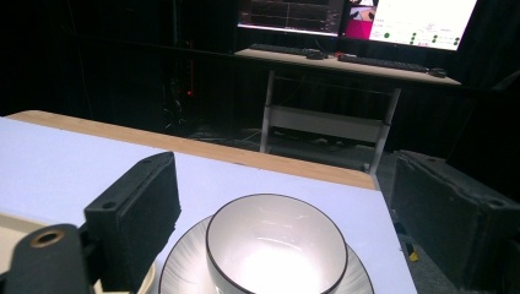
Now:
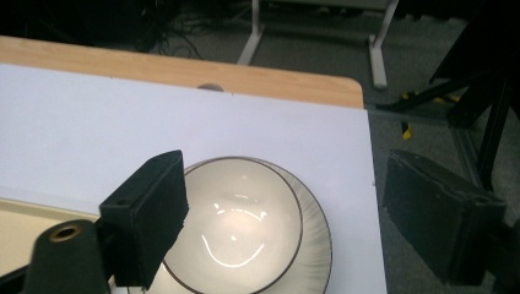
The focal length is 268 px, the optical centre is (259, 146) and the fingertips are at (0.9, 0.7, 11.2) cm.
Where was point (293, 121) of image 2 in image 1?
[316, 193]
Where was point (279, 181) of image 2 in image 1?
[319, 217]
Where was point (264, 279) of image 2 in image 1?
out of view
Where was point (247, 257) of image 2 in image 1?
out of view
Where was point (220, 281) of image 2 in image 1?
out of view
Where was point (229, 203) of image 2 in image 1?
[265, 241]
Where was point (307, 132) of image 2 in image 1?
[330, 202]
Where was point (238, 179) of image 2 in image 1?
[275, 216]
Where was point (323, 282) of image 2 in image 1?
out of view
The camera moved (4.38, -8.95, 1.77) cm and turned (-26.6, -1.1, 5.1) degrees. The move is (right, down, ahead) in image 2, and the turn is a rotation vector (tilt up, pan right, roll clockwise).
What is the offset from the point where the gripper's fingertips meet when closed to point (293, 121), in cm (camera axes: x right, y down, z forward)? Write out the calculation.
Match in image 1: (316, 193)
Lens distortion: small
Without the rotation = (316, 193) rotated by (26.6, 1.1, -5.1) degrees = (322, 60)
Disparity in y = 60 - 121 = -61 px
Pixels from centre = 60 - 146 = -86 px
Depth = (focal length × move down - pixels from centre × move ahead) / disparity = (268 × (-8.95) - (-86) × 1.77) / (-61) = (-2398.6 - (-152.22)) / (-61) = -2246.38 / (-61) = 36.8 cm
Right of the camera = (x - centre x) × depth / focal length = (293 - 259) × 36.8 / 268 = 4.7 cm
Down from the camera = (y - centre y) × depth / focal length = (121 - 146) × 36.8 / 268 = -3.4 cm
Offset = (right, down, depth) - fingertips = (4.7, -3.4, 36.8) - (0.9, 0.7, 11.2) = (3.8, -4.1, 25.6) cm
Between the fingers? no
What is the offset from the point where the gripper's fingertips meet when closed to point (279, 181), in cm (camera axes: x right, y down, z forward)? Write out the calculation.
Match in image 1: (319, 217)
Lens distortion: small
Without the rotation = (319, 217) rotated by (26.6, 1.1, -5.1) degrees = (324, 84)
Disparity in y = 84 - 181 = -97 px
Pixels from centre = 84 - 146 = -62 px
Depth = (focal length × move down - pixels from centre × move ahead) / disparity = (268 × (-8.95) - (-62) × 1.77) / (-97) = (-2398.6 - (-109.74)) / (-97) = -2288.86 / (-97) = 23.6 cm
Right of the camera = (x - centre x) × depth / focal length = (279 - 259) × 23.6 / 268 = 1.8 cm
Down from the camera = (y - centre y) × depth / focal length = (181 - 146) × 23.6 / 268 = 3.1 cm
Offset = (right, down, depth) - fingertips = (1.8, 3.1, 23.6) - (0.9, 0.7, 11.2) = (0.9, 2.4, 12.4) cm
Between the fingers? no
